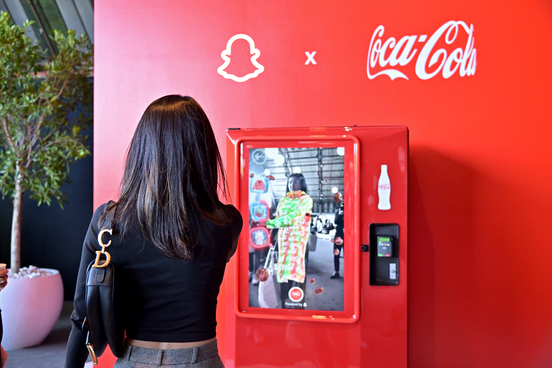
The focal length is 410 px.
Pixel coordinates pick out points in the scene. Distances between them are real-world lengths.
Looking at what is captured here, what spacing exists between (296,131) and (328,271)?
0.77m

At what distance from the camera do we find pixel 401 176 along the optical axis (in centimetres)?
214

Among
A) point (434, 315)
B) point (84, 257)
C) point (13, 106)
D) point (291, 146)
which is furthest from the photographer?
point (13, 106)

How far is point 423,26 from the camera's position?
2680 mm

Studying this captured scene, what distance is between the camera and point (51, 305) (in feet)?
11.7

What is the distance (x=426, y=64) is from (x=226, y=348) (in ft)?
7.30

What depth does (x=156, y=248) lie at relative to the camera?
3.15 feet

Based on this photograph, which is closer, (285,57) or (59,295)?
(285,57)

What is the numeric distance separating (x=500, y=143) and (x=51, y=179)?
139 inches

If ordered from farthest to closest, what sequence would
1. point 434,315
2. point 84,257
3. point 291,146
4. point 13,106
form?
point 13,106, point 434,315, point 291,146, point 84,257

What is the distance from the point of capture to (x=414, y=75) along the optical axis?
2.69 metres

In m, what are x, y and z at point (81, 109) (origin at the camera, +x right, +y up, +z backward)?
(-2.25, 0.86, -4.75)

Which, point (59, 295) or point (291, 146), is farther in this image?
point (59, 295)

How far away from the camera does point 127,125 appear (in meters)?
3.03

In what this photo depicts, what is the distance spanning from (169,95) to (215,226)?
360mm

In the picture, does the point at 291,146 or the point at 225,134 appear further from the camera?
the point at 225,134

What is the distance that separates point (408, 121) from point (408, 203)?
0.62m

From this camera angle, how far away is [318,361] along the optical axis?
7.25ft

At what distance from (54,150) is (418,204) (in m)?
3.02

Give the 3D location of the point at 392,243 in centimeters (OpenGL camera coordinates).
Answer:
(61, -31, -215)

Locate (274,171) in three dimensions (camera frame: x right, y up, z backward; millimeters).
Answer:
(-8, 68, -2236)

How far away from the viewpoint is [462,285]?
8.63 feet

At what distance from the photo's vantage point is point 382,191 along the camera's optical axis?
214 centimetres
